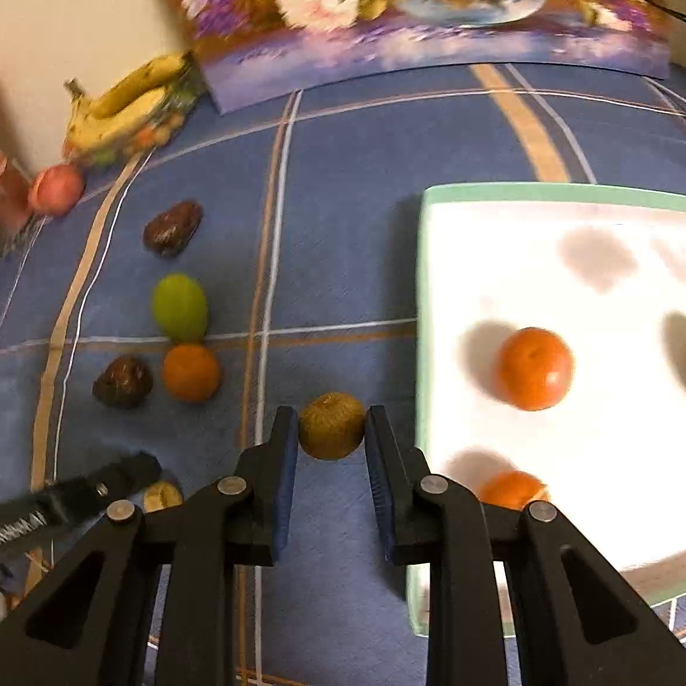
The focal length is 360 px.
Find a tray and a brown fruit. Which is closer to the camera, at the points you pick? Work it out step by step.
Tray: pixel (422, 296), depth ~ 16.6 cm
Brown fruit: pixel (331, 425), depth ~ 12.0 cm
Compare the depths: 12.0 < 16.6
Answer: brown fruit
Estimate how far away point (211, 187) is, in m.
0.29
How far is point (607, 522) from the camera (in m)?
0.12
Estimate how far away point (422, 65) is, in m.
0.30
